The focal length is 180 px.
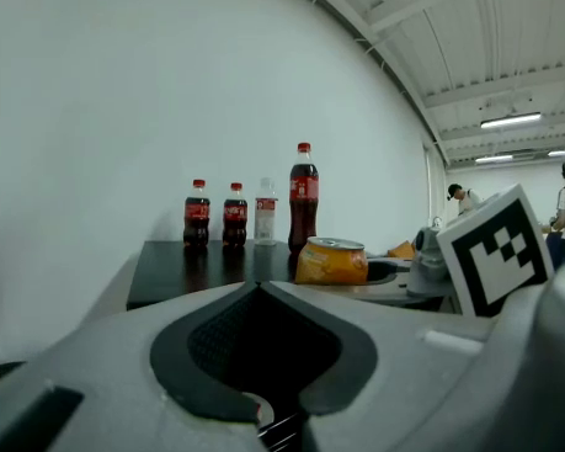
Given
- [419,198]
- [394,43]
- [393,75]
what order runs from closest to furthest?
[394,43] → [393,75] → [419,198]

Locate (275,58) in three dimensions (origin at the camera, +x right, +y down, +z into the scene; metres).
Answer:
(-0.012, -0.785, 0.664)

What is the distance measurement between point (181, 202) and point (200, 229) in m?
0.17

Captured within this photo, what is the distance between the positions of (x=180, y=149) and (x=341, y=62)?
134.4 cm

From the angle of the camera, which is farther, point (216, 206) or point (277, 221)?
point (277, 221)

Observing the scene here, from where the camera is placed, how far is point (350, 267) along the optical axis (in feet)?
0.51

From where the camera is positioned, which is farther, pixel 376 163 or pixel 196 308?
pixel 376 163

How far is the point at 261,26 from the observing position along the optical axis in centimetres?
59.1

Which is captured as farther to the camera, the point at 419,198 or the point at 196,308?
the point at 419,198

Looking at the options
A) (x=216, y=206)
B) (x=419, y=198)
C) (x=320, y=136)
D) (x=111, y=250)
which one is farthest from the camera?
(x=419, y=198)

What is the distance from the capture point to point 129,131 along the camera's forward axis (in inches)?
14.62

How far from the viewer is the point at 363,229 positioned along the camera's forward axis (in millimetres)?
1221

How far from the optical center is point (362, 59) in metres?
1.26

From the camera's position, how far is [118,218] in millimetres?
391

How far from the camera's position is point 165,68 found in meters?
0.39

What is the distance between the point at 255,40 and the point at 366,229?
128.4 cm

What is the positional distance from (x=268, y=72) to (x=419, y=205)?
251.8 cm

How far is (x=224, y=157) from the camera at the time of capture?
0.58 metres

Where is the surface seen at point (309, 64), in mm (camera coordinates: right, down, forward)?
(183, -896, 813)

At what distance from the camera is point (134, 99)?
0.36 m

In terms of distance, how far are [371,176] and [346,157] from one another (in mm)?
343

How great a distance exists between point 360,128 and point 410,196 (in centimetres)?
127.3

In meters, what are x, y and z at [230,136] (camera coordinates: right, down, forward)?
(-0.178, -0.313, 0.580)
